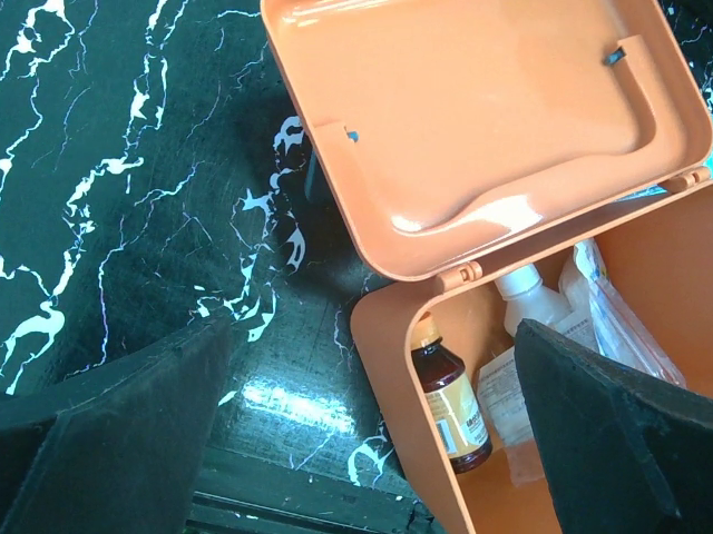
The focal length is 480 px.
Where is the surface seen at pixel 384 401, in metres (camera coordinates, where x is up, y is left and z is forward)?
(-0.082, -0.018, 0.294)

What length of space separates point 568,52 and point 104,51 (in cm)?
27.2

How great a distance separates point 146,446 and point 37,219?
0.24m

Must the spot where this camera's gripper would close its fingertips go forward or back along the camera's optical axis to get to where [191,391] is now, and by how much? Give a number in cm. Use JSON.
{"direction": "back", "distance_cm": 2.8}

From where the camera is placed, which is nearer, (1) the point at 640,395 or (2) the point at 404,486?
(1) the point at 640,395

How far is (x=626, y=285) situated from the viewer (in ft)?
1.12

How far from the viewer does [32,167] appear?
0.28 m

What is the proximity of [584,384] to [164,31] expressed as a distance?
30.9 centimetres

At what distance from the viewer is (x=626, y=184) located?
253 millimetres

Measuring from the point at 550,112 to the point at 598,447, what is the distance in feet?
0.71

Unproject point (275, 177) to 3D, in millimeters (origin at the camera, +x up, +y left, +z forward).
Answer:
(58, 52, 314)

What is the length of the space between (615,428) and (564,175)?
191mm

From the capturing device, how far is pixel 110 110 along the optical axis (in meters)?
0.29

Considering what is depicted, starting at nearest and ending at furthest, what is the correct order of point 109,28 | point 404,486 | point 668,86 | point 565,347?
1. point 565,347
2. point 668,86
3. point 109,28
4. point 404,486

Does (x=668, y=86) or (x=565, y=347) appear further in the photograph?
(x=668, y=86)

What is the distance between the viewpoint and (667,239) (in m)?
0.30

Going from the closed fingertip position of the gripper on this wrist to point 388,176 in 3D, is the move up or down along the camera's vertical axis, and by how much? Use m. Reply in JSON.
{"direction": "up", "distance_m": 0.064}

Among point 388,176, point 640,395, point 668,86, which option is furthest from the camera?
point 668,86

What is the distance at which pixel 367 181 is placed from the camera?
23.7 cm

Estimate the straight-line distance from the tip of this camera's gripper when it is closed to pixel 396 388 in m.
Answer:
0.11

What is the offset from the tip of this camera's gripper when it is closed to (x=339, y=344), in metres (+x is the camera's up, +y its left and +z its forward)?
(-0.033, 0.016, 0.174)

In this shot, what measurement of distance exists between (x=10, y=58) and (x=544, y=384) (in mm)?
324

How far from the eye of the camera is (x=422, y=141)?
245mm

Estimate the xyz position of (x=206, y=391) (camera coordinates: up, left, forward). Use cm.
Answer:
(-3.4, 4.1, 13.3)

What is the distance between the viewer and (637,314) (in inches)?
13.30

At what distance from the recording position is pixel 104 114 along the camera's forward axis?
0.948ft
